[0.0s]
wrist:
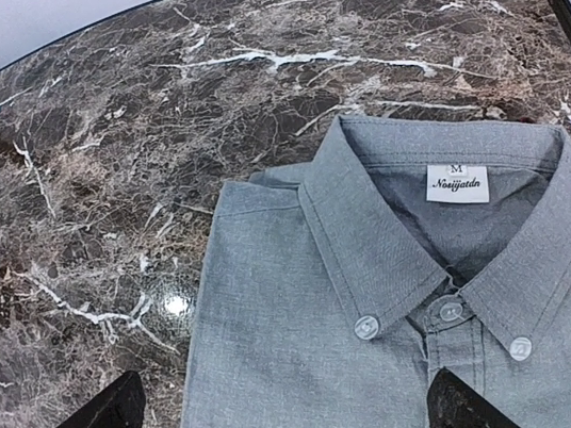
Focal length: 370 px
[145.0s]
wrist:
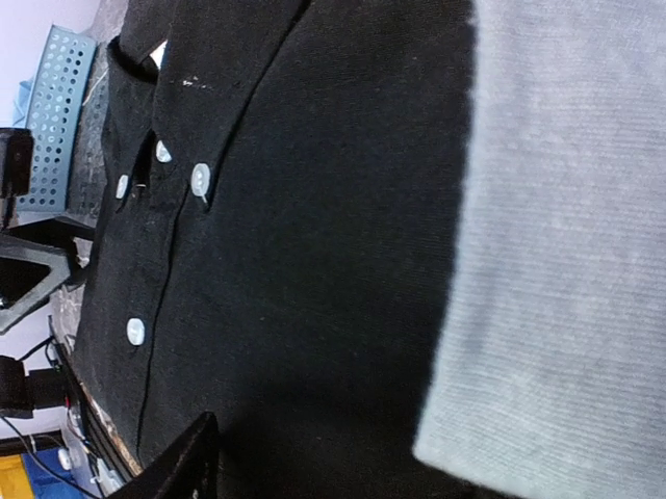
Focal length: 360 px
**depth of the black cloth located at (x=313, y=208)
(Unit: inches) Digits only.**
3

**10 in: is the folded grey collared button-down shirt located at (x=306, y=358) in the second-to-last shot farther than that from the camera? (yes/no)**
No

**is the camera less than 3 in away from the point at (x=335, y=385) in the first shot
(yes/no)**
No

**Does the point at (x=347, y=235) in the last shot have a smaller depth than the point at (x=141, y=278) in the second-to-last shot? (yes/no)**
Yes

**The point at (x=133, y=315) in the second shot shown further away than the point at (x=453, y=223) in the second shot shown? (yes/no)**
Yes

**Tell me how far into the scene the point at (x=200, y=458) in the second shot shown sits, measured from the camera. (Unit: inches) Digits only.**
3

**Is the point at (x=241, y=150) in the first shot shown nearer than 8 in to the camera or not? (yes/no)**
No

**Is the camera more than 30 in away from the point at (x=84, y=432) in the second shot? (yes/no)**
No

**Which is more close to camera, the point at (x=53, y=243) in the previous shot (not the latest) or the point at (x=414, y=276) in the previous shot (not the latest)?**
point at (x=414, y=276) in the previous shot (not the latest)

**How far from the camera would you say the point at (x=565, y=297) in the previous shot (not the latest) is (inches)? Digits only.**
6

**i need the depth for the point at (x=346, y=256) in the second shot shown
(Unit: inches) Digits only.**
3

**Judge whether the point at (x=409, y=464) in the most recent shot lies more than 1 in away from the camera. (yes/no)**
Yes

